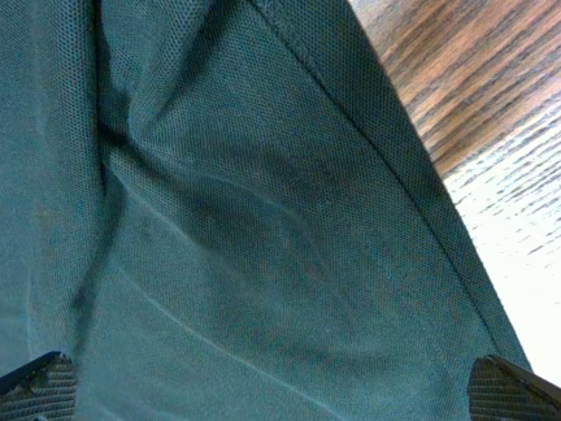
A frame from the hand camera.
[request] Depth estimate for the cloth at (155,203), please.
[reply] 5.8 inches
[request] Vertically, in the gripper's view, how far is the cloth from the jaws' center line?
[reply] 0.6 inches up
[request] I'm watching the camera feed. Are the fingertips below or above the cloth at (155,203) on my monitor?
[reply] below
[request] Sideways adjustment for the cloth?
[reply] 1.6 inches to the left
